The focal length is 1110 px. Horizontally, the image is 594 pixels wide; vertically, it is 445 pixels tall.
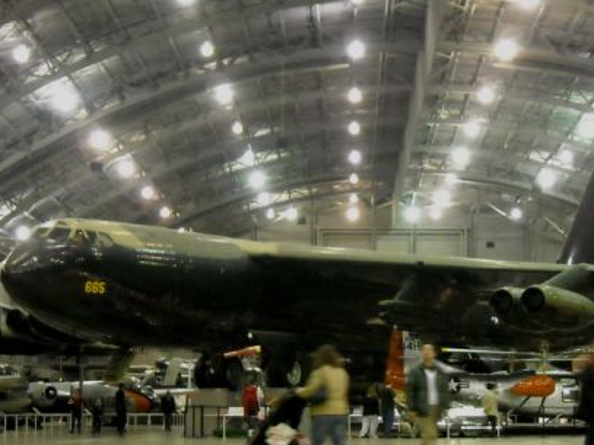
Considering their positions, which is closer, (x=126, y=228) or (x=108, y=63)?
(x=126, y=228)

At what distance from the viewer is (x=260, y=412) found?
24871 mm

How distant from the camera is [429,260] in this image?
25491 millimetres

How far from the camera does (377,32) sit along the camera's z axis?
46180 millimetres

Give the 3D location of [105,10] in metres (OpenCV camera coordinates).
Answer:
(-6.78, -7.51, 39.88)

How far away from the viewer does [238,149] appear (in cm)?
5928

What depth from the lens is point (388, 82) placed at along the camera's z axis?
52250 mm

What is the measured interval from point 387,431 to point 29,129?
87.2ft

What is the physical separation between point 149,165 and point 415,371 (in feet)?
148

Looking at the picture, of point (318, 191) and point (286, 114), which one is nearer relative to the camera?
point (286, 114)

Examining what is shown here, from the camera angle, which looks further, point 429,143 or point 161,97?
point 429,143

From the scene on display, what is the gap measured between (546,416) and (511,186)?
118ft

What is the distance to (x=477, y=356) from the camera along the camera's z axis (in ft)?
110

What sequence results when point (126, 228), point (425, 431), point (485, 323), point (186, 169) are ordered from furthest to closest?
point (186, 169), point (485, 323), point (126, 228), point (425, 431)

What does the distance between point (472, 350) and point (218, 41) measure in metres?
17.7

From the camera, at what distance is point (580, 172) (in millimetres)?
62544

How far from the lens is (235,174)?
63.6 m

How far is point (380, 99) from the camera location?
5538 centimetres

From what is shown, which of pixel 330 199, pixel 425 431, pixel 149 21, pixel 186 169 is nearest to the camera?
pixel 425 431

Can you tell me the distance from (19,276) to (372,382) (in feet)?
37.2

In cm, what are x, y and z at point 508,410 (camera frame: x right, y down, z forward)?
(607, 540, 3155)

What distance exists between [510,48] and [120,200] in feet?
89.2

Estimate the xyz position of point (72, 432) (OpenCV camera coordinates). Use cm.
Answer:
(-622, 582, 3094)
